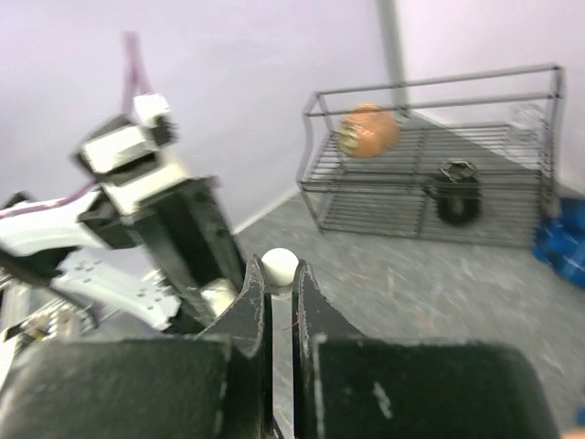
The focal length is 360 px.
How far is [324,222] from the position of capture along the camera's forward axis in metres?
0.854

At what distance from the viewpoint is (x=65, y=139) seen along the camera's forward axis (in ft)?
2.300

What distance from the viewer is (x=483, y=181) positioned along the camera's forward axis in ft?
2.523

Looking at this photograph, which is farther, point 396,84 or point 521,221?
point 396,84

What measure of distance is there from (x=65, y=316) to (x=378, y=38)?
106.3cm

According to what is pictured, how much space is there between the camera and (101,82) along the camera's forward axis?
680mm

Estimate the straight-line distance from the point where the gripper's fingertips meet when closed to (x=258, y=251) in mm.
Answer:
729

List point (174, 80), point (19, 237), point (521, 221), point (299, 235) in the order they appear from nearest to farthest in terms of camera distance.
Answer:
point (19, 237) < point (521, 221) < point (174, 80) < point (299, 235)

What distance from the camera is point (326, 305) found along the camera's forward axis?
0.324ft

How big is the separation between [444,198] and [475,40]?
33.7 centimetres

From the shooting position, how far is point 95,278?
0.575 m

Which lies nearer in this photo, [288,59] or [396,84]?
[288,59]

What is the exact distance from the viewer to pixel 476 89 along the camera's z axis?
794 millimetres

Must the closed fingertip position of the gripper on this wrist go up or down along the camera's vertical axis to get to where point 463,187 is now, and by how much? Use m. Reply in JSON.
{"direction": "up", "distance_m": 0.081}

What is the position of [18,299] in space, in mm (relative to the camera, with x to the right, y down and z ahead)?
(-843, 245, 1095)

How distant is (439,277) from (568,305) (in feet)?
0.639

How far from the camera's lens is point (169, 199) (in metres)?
0.281

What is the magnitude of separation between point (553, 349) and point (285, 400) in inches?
16.85

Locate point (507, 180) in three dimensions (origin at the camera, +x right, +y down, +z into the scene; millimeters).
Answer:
(457, -83, 746)

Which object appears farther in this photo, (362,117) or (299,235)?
(299,235)

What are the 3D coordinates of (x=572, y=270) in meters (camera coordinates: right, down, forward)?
(0.444, 0.079, 0.557)

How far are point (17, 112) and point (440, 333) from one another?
0.842 meters

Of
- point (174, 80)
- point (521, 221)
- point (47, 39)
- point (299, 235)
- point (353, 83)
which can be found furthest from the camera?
point (353, 83)

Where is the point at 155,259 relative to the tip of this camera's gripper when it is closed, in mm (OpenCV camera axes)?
(-102, 9, 125)

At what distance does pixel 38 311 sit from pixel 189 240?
0.961m

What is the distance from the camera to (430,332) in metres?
0.606

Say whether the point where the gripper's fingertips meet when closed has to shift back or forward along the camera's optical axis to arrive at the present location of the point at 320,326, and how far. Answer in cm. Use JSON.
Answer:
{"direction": "back", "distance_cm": 6.6}
